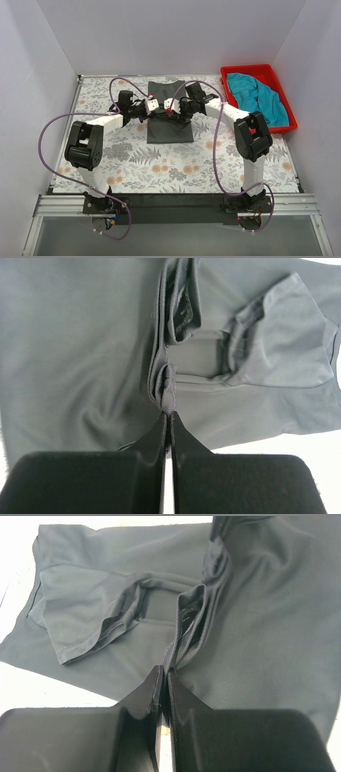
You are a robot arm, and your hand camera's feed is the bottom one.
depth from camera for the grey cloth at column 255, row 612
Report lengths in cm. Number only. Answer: 20.1
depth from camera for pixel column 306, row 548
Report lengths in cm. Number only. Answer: 19.4
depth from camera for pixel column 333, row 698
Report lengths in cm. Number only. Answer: 17.2
